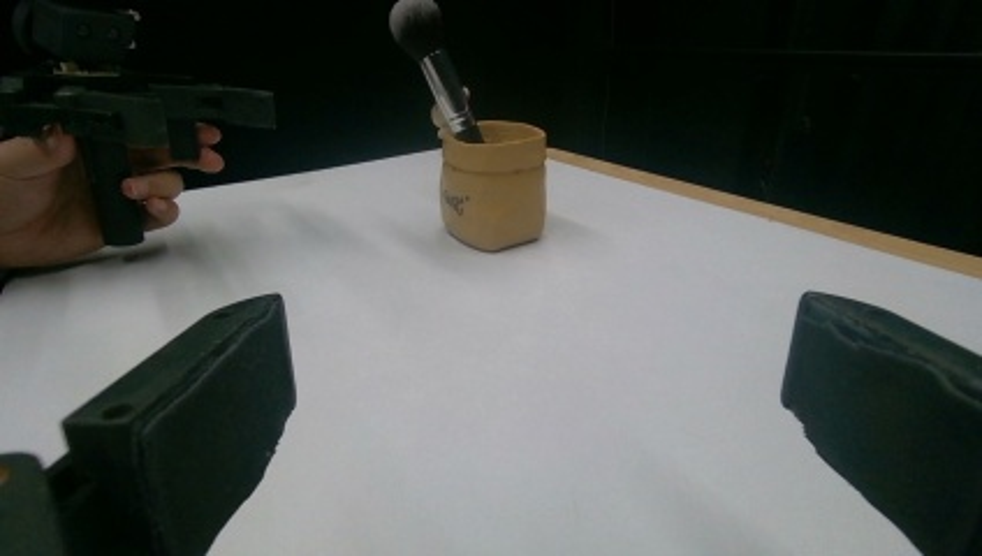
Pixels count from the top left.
Would you mind estimating how wide the cup is, in m?
0.075
i need the depth for the makeup brush
(Unit: m)
0.321
Could you tell me how far apart the makeup brush located at (413, 35) and the cup located at (492, 177) really are, in m?
0.102
